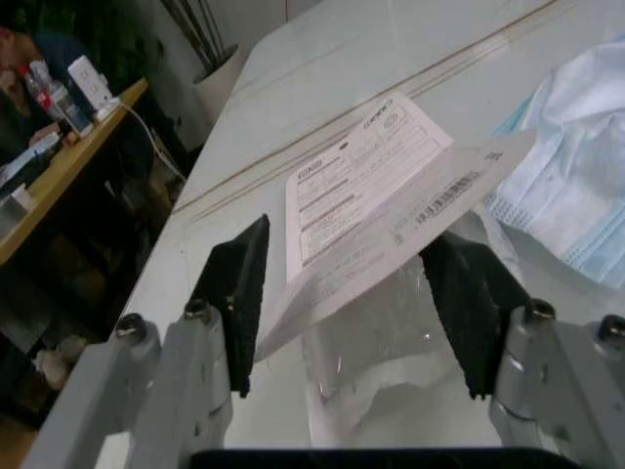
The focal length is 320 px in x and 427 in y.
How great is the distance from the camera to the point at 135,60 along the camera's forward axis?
6.651ft

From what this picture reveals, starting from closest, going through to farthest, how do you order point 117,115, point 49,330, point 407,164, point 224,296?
point 224,296 < point 407,164 < point 117,115 < point 49,330

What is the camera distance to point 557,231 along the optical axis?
139mm

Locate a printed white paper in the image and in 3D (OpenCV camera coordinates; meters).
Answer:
(381,187), at (0.044, -0.023, 0.200)

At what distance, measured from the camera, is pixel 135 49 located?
220.5 cm

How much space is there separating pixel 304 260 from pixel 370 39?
258 millimetres

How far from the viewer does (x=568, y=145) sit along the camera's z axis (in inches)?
6.35

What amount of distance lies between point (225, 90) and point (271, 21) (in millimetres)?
529

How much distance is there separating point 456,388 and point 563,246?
2.62 inches

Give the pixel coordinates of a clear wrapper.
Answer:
(370, 353)

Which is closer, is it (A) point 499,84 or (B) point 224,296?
(B) point 224,296

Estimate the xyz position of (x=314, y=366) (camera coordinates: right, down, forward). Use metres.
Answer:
(0.002, 0.047, 0.150)

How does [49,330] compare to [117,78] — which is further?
[117,78]

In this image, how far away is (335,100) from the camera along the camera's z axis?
1.032 ft

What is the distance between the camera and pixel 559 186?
0.497 feet

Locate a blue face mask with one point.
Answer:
(586, 195)

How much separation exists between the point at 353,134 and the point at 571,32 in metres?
0.154

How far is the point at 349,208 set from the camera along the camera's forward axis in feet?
0.664

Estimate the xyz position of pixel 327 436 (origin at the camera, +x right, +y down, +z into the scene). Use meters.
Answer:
(0.007, 0.065, 0.135)

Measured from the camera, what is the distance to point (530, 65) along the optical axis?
0.692ft
